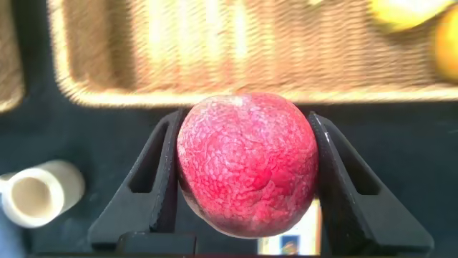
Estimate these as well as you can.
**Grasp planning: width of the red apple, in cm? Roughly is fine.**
6

